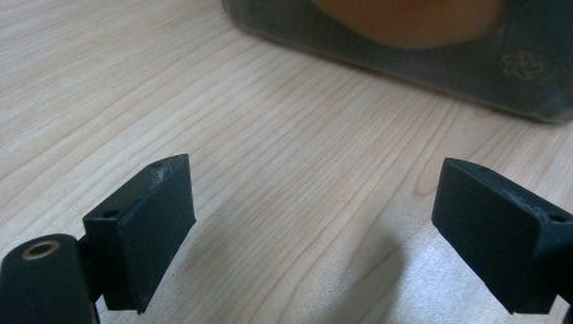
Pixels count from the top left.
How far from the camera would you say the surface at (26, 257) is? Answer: 56 mm.
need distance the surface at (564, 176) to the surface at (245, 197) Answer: 141 mm.
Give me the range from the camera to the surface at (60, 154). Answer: 119 mm.
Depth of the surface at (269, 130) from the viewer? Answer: 131 mm.
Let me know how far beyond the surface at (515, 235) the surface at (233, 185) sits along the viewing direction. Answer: 51 mm.
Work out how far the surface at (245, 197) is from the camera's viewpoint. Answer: 115 mm.
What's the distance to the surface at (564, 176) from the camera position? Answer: 130 mm.
